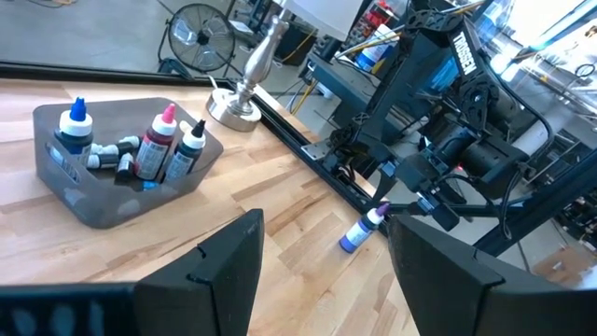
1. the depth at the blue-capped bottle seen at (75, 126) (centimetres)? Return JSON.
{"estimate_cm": 31.1}
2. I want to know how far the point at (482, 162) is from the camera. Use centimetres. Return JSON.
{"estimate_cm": 43.0}
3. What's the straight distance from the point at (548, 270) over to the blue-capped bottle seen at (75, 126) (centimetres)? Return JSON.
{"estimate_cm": 421.0}
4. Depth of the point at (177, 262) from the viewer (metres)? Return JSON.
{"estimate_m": 0.066}
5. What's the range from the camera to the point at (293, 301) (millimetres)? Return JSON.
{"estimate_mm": 425}
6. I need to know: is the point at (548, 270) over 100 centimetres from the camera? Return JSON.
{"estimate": true}
